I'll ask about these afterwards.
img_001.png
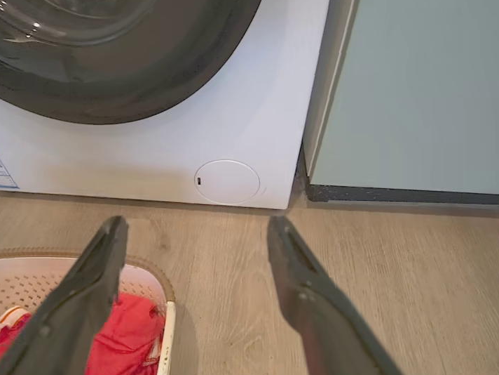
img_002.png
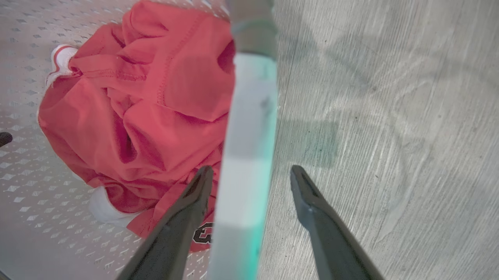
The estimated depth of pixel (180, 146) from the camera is 7 inches.
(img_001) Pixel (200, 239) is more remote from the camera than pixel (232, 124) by 5 inches.
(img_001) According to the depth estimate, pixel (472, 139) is 22 inches from the camera.
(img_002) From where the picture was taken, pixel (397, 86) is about 7 inches away.
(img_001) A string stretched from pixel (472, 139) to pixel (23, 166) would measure 29 inches.
